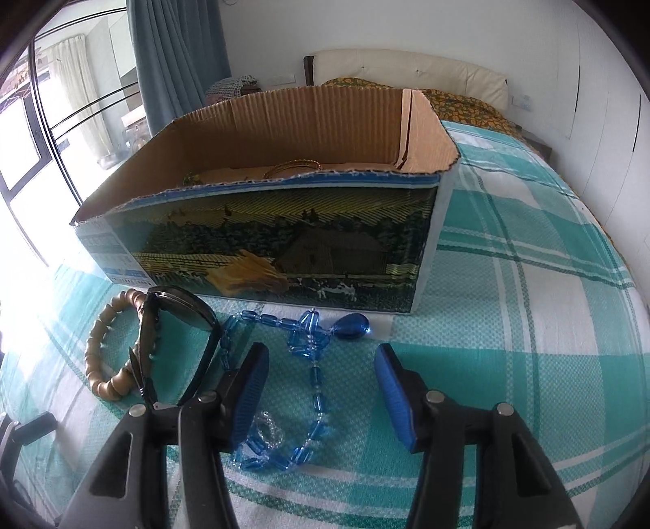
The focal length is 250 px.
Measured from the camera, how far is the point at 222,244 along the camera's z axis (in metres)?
0.114

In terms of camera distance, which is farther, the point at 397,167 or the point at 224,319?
the point at 397,167

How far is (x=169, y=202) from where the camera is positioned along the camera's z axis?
0.310ft

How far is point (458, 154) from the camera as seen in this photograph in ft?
0.281

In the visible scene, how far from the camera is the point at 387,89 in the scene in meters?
0.184

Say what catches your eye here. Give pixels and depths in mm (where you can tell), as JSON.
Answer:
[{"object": "box", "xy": [284, 228], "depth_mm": 100}, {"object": "blue necklace", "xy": [301, 391]}]

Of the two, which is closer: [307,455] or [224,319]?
[307,455]

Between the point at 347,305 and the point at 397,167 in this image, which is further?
the point at 397,167

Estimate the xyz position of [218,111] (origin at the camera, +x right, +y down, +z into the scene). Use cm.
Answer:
(-11.9, -19.7, 22.2)

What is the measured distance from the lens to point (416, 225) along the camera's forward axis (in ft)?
0.290

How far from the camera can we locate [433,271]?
0.154 metres

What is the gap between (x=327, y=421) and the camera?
104mm

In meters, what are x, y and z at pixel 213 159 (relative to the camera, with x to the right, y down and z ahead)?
(-0.139, -0.159, 0.276)

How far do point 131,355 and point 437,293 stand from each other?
18.2 cm

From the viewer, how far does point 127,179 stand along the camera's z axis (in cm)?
19.2

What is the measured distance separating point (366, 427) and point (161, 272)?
0.156m

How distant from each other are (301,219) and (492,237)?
16.6 cm

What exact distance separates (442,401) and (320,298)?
84mm
